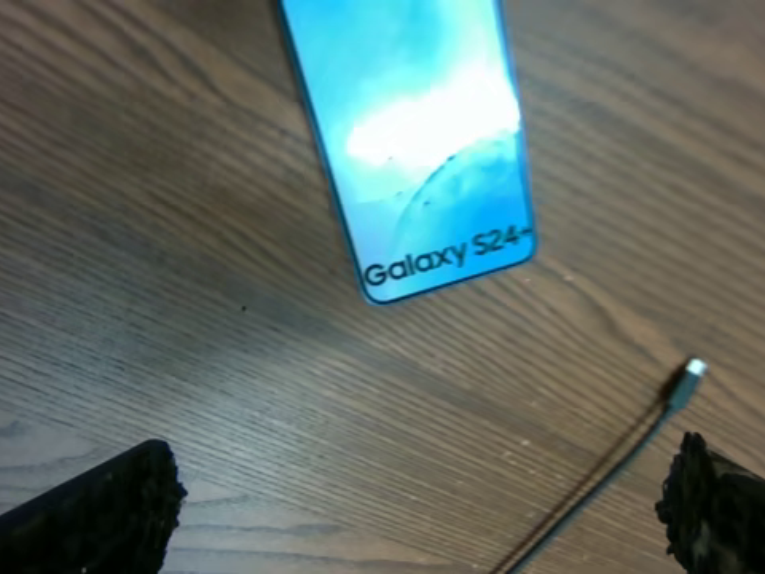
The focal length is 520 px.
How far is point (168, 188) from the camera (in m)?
0.185
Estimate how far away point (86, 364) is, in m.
0.199
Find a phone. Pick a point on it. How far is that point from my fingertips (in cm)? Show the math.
Where the fingertips would meet: at (426, 471), depth ≈ 9.5 cm
Phone: at (404, 62), depth ≈ 18.0 cm
Ahead = object depth - fingertip depth = 18.0 - 9.5 = 8.5 cm
Right of the fingertips ≈ -0.9 cm
Down from the fingertips ≈ -11.2 cm
Total distance = √(ahead² + right² + down²) = √(8.5² + (-0.9)² + (-11.2)²) = 14.1 cm
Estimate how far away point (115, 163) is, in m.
0.179
